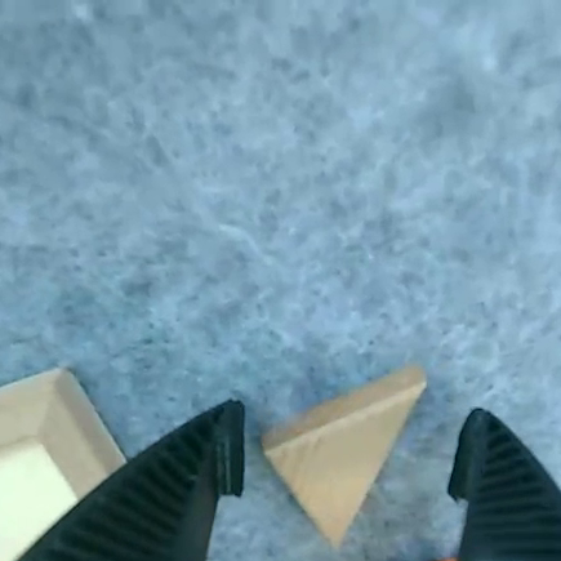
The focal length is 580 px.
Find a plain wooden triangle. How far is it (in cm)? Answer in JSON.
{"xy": [346, 446], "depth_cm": 11.9}
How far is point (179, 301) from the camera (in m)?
0.115
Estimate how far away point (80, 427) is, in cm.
12.1
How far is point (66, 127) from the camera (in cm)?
10.3
